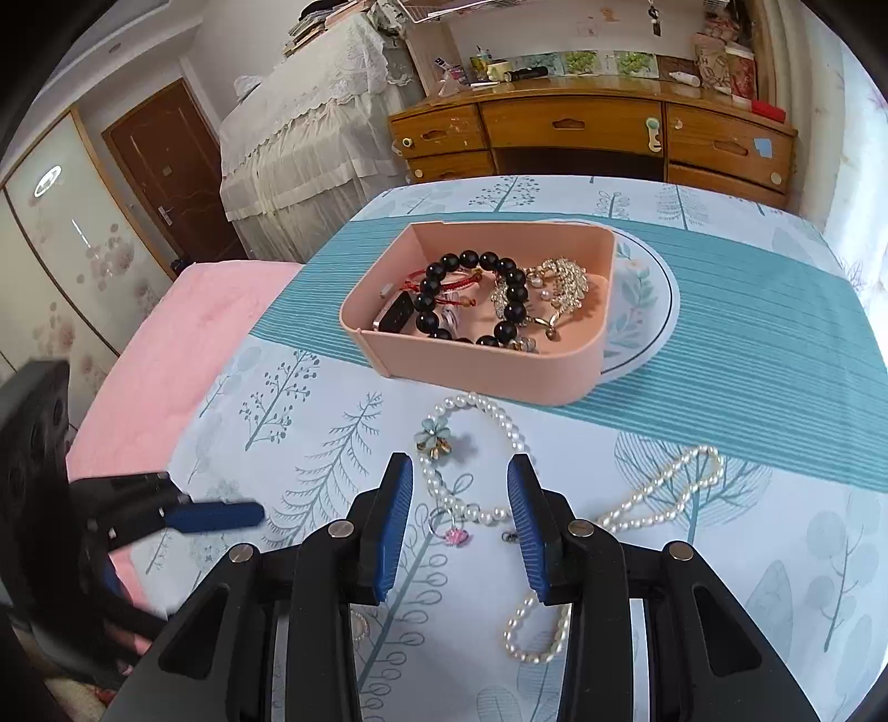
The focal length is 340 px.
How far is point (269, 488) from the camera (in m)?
0.216
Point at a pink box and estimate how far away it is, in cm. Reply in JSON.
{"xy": [565, 369], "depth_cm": 16.4}
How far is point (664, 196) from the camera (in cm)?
29.7
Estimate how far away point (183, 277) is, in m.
1.267
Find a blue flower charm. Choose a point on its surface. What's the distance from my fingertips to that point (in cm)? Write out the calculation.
Where the fingertips would meet: at (461, 476), depth ~ 12.9 cm
Blue flower charm: at (433, 437), depth ~ 20.4 cm
Forward = object depth - fingertip depth = 20.4 - 12.9 = 7.5 cm
Right of the fingertips ~ -1.7 cm
Down from the fingertips ~ -0.3 cm
Distance = sqrt(forward**2 + right**2 + down**2) = sqrt(7.5**2 + (-1.7)**2 + (-0.3)**2) = 7.7 cm
